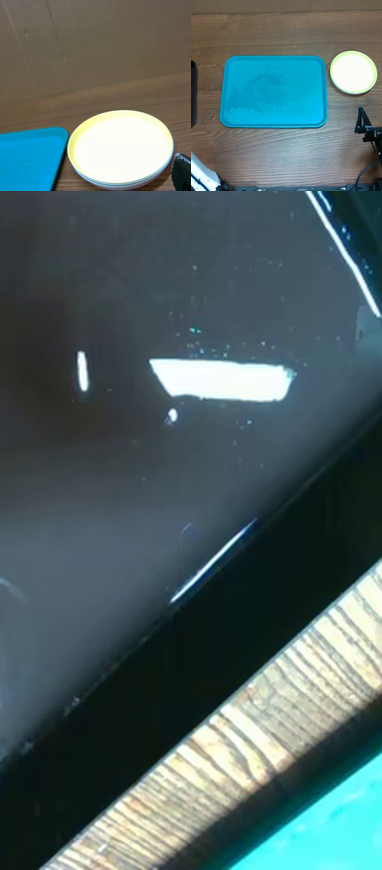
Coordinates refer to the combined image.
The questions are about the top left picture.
[request] Need depth of the surface at (22, 117) from the camera. (Unit: meters) Just the number.
[reply] 0.559
[request] Is the plates @ (120, 146) at less than 0.2 metres from the camera?
[reply] nope
[request] depth of the surface at (31, 42)
(Unit: meters) Just the number.
[reply] 0.589
